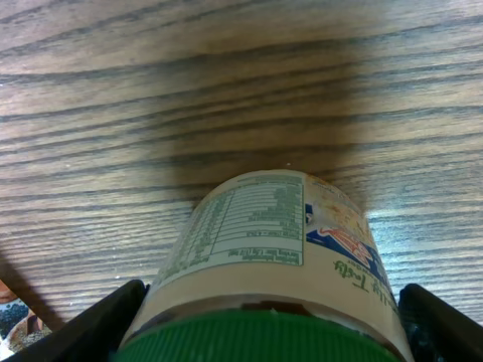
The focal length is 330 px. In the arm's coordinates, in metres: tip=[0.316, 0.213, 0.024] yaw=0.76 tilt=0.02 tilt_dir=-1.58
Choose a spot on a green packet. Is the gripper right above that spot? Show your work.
Green packet: pixel (5, 327)
Where the gripper would land: (284, 237)
Gap right in the picture: about -0.108 m
Gap up in the picture: about -0.035 m
Picture right, in the arm's axes = (cos(yaw), sin(yaw)) = (cos(0.76), sin(0.76)) = (0.725, 0.689)
Picture up, in the arm's axes = (-sin(yaw), cos(yaw)) = (-0.689, 0.725)
Move = gap right * picture right + gap up * picture up = -0.108 * (0.725, 0.689) + (-0.035) * (-0.689, 0.725) = (-0.054, -0.100) m
New position = tip + move = (0.316, 0.213) + (-0.054, -0.100) = (0.262, 0.113) m
Distance to move = sqrt((-0.054)^2 + (-0.100)^2) = 0.114 m
Lined up (within 0.02 m)? 0.114 >= 0.02, so no
